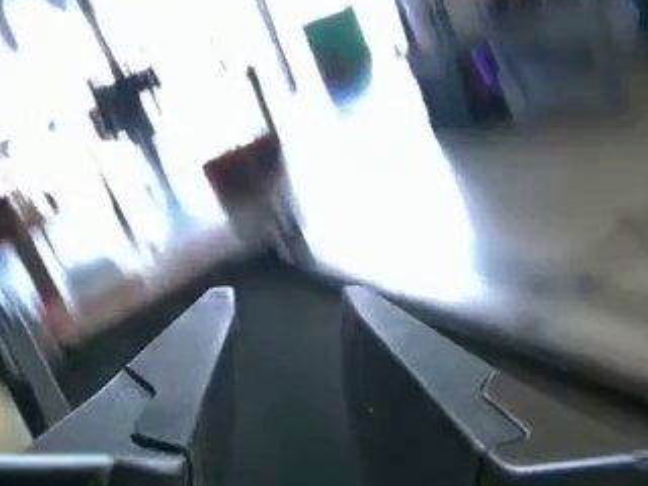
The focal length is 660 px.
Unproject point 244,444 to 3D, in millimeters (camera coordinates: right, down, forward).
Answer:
(-63, 154, 508)

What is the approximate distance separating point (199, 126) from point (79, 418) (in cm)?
348.6

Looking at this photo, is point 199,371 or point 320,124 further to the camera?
point 320,124

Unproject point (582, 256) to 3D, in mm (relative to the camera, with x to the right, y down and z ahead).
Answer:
(743, 36, 2033)

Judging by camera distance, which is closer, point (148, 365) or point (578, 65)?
point (148, 365)

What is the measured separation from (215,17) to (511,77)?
153.6cm

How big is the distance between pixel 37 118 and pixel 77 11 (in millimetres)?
590

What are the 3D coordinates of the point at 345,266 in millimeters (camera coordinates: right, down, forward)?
(21, 25, 742)

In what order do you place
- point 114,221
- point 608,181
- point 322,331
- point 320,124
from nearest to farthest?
point 322,331, point 608,181, point 114,221, point 320,124

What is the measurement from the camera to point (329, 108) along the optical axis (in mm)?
3722

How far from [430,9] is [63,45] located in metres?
1.85

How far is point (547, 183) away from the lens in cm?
255.0

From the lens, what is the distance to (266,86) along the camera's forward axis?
3593 mm

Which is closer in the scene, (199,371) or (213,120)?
(199,371)

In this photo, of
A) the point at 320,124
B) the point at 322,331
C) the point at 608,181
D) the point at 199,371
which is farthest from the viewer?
the point at 320,124

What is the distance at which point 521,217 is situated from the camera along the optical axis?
236.1 cm

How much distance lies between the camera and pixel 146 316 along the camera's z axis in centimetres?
83.5

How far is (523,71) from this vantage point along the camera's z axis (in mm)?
3280

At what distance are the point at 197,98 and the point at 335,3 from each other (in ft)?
2.96

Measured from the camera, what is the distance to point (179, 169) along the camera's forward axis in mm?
3380

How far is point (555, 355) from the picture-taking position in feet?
1.60

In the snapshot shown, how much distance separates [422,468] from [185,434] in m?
0.03

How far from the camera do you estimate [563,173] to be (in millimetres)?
2578
